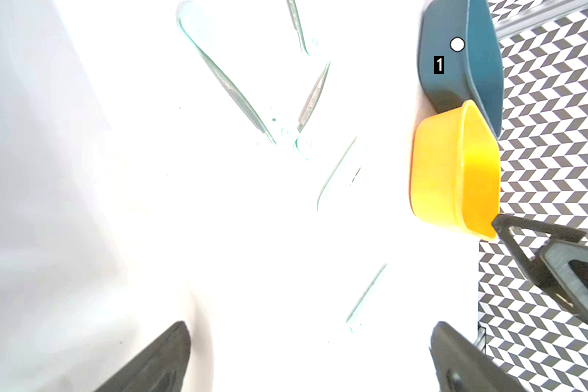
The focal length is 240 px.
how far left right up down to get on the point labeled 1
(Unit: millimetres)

Right 212 millimeters and up 105 millimeters.

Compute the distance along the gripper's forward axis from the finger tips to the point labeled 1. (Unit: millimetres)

Approximately 312 millimeters.

